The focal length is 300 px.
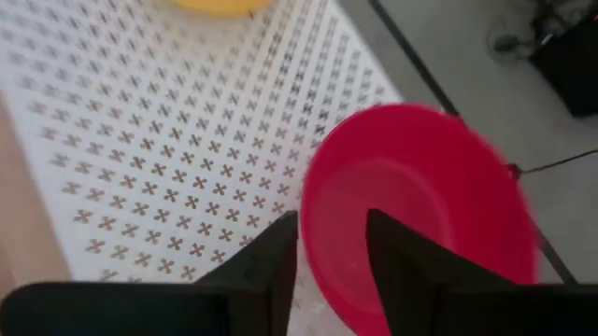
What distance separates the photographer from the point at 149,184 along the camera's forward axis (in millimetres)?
158

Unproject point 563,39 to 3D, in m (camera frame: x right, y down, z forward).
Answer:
(1.429, -0.712, 1.638)

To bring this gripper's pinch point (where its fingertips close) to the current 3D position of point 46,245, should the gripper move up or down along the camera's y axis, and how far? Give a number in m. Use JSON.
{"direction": "down", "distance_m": 0.044}

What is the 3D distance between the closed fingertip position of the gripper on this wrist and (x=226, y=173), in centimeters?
8.2

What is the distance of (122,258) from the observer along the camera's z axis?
0.144m

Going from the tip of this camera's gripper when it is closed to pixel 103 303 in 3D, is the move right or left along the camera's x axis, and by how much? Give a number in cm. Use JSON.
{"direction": "left", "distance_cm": 3.4}

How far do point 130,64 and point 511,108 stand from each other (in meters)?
1.934

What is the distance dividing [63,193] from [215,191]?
72mm

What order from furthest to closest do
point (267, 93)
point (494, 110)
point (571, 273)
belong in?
point (494, 110) → point (571, 273) → point (267, 93)

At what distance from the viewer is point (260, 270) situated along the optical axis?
64 millimetres

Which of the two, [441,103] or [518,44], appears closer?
[441,103]

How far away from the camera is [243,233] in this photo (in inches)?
6.38

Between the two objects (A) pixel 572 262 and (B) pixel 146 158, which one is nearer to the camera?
(B) pixel 146 158

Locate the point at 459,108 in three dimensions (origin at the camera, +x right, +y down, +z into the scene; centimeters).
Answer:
(80.9, -31.5, 154.7)

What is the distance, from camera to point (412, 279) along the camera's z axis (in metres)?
0.071

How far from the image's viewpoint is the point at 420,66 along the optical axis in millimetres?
1588

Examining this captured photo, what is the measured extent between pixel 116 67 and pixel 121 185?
7.1 centimetres

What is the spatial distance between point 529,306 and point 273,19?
0.217 m

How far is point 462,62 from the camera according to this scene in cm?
166.4

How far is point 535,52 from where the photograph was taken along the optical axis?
69.56 inches

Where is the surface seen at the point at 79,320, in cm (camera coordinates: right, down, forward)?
(-2.7, 1.8, 3.6)

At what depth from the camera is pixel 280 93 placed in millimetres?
195

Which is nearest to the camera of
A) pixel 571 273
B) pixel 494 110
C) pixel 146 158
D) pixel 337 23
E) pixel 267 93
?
pixel 146 158

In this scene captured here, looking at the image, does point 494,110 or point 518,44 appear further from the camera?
point 518,44

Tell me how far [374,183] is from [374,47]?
61.60 inches

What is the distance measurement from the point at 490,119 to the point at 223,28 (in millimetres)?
1725

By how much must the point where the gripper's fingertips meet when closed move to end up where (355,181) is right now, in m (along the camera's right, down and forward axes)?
(0.021, -0.012, 0.066)
